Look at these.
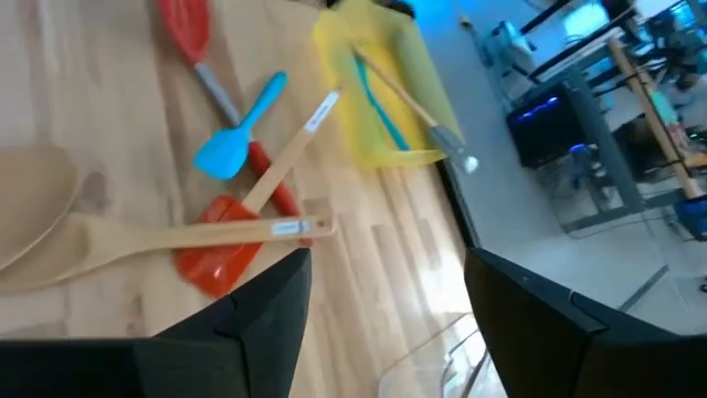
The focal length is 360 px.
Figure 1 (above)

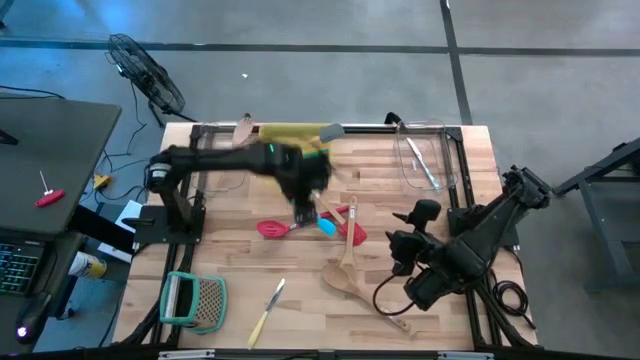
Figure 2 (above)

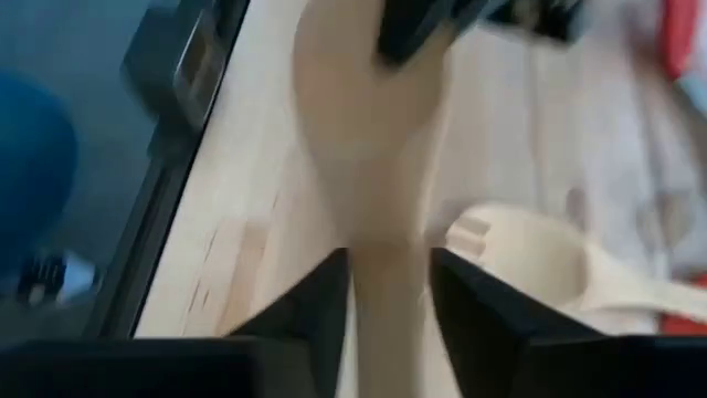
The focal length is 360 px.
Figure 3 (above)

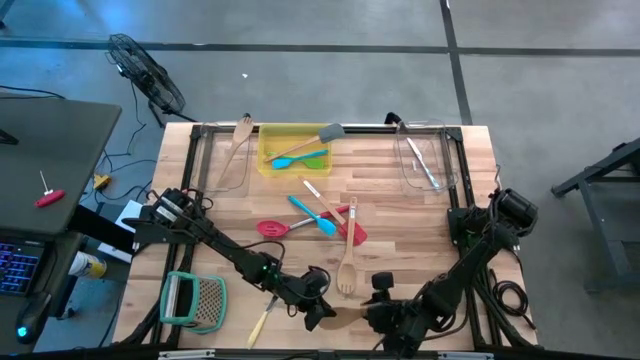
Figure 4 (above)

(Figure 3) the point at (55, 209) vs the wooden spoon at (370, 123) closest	The wooden spoon at (370, 123)
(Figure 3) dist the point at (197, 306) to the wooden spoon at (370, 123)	13 centimetres
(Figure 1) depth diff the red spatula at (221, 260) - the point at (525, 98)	-283 centimetres
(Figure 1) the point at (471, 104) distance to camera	278 centimetres
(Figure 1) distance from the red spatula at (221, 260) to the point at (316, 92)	28 centimetres
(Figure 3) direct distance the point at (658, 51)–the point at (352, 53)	34 centimetres
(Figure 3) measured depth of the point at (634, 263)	24 centimetres
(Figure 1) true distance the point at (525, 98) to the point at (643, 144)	97 centimetres
